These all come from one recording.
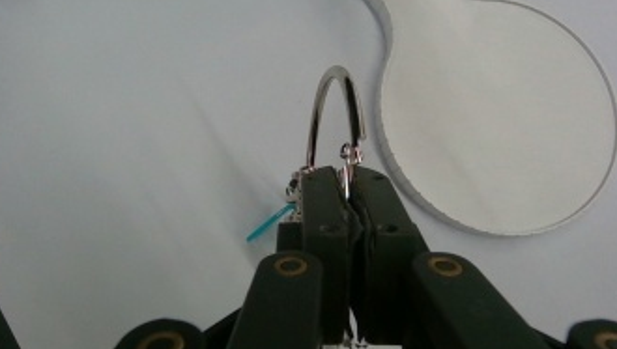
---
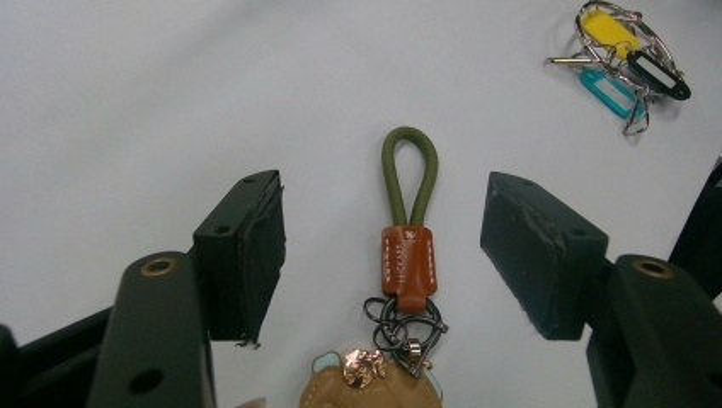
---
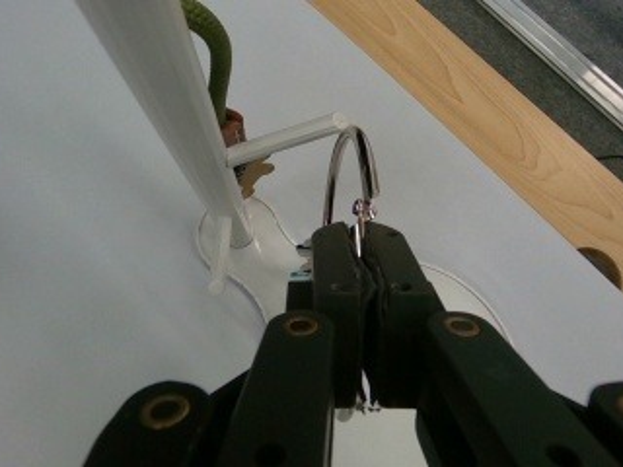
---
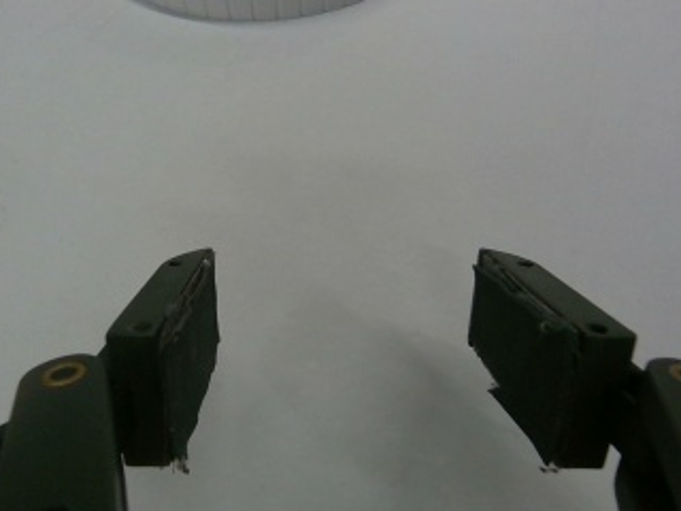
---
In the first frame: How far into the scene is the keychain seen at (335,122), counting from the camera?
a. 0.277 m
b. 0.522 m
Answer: a. 0.277 m
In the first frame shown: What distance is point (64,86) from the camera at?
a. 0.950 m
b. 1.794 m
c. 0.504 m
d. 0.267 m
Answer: d. 0.267 m
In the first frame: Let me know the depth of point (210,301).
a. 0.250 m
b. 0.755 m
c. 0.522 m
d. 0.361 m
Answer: a. 0.250 m
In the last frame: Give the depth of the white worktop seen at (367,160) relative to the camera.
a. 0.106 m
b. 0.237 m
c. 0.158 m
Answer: c. 0.158 m
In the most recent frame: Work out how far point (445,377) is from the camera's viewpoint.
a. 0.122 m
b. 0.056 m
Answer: a. 0.122 m
